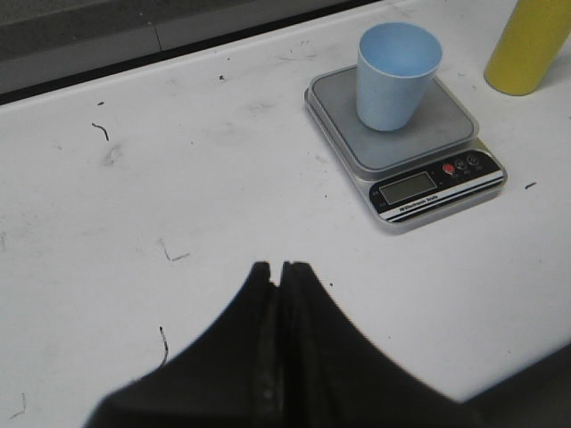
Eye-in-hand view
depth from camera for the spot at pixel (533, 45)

Roughly 47.5 cm from the viewpoint.

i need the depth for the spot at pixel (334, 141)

Estimated at 46.4 cm.

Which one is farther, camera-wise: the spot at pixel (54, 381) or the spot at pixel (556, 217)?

The spot at pixel (556, 217) is the farther one.

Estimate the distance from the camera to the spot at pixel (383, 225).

Looks like 42.8 cm.

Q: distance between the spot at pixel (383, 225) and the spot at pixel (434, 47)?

The distance is about 17.0 cm.

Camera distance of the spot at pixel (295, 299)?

Estimated at 10.0 cm.

